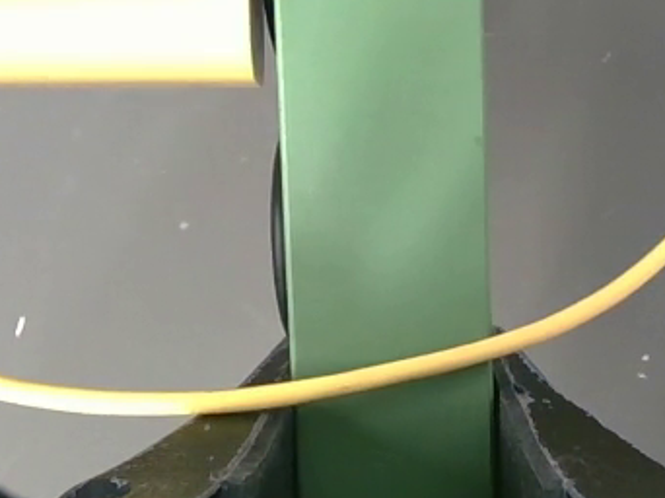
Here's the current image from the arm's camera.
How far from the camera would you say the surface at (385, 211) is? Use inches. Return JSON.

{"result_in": 4.3}

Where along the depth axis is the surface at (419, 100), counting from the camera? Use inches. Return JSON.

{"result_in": 4.3}

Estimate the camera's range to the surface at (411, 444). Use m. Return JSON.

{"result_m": 0.108}

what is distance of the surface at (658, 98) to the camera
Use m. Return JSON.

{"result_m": 0.216}

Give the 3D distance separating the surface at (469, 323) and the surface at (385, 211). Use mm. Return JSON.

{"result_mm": 20}

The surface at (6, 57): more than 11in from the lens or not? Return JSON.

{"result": false}

